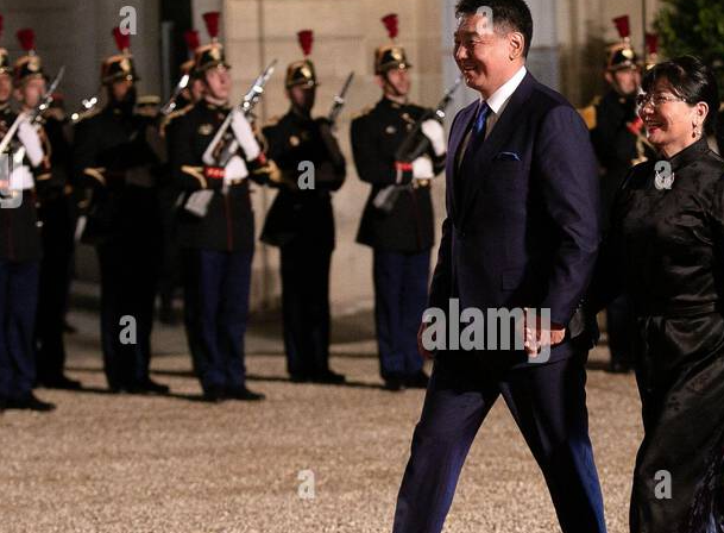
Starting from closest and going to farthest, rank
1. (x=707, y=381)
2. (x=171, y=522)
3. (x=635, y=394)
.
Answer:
(x=707, y=381)
(x=171, y=522)
(x=635, y=394)

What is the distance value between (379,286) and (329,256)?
1.63 feet

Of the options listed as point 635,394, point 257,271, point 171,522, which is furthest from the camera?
point 257,271

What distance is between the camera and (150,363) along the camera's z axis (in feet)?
57.2

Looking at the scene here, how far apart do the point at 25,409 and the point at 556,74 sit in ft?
26.5

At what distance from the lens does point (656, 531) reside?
23.8ft

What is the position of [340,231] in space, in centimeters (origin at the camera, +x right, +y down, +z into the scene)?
(-17, -28, 2078)

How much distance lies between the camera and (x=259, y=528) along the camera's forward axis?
402 inches

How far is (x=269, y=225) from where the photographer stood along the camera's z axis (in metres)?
16.1

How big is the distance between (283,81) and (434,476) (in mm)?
12256

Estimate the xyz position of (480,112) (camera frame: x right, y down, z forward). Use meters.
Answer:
(0.35, -0.45, 7.72)

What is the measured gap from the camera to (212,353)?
15.2 metres

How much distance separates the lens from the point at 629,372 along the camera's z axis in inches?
634

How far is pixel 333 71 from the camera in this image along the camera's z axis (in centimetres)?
2058

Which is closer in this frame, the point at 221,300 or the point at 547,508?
the point at 547,508

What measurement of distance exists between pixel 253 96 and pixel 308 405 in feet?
6.84

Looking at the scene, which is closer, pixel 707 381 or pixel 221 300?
pixel 707 381

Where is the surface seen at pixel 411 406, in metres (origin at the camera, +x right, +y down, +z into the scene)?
(0.28, 0.78, 14.63)

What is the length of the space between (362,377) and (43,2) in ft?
31.5

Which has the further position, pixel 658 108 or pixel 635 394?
pixel 635 394

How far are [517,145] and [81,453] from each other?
18.5ft

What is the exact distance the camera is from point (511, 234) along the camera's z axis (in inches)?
299

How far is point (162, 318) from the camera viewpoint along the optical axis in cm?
2113
